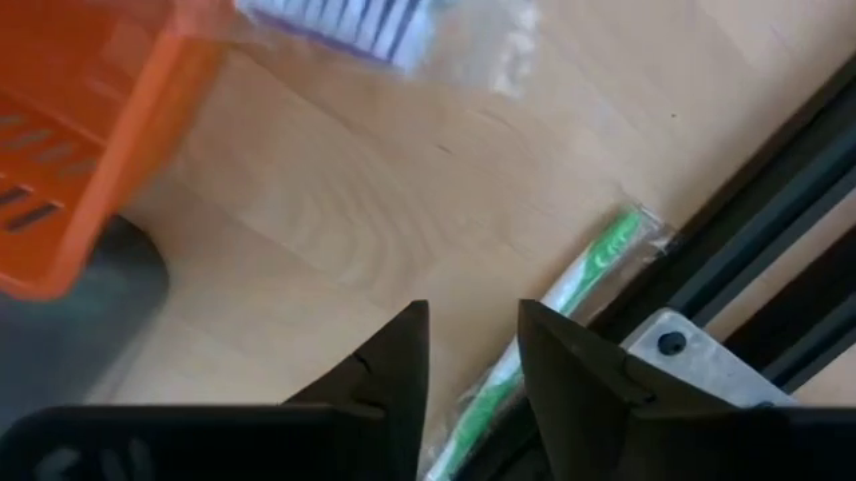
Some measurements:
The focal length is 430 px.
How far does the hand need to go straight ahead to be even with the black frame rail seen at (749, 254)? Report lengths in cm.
Roughly 4.4 cm
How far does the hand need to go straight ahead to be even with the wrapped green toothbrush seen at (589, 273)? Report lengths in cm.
Roughly 5.1 cm
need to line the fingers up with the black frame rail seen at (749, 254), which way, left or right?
Right
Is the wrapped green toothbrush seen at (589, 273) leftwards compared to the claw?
No
